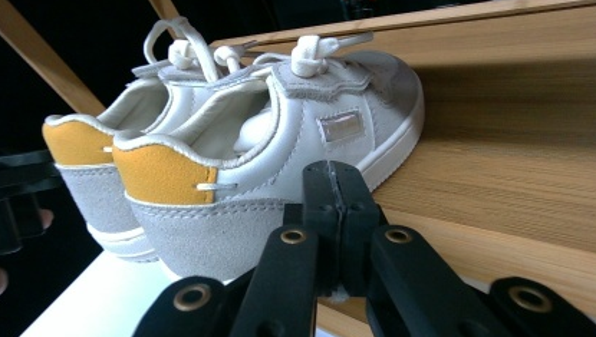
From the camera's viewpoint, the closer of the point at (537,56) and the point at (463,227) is the point at (463,227).
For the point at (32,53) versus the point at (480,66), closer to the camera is the point at (480,66).
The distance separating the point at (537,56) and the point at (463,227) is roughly 12.9 centimetres.
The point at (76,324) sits 39.6 centimetres from the camera.
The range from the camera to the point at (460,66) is 19.4 centimetres.
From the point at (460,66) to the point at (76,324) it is 50.6 centimetres.
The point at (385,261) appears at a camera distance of 6.5 centimetres.
